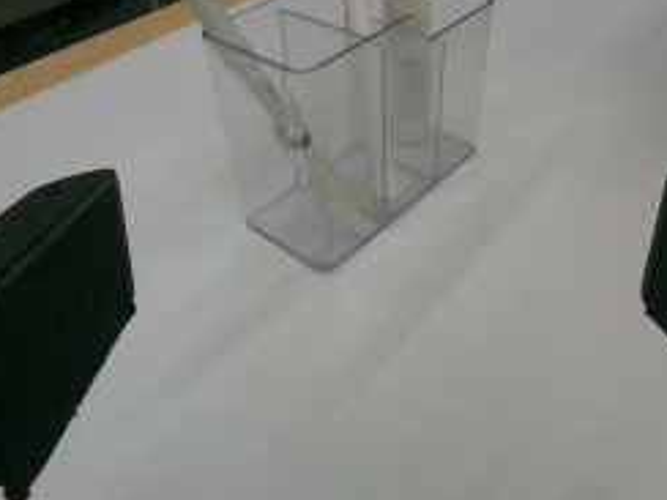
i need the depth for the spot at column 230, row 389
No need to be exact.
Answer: Approx. 24 centimetres.
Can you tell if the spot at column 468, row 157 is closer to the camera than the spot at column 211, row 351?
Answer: No.
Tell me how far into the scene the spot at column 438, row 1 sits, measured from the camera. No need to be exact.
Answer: Approx. 29 centimetres.
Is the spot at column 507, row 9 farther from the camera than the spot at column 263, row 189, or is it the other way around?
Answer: The spot at column 507, row 9.
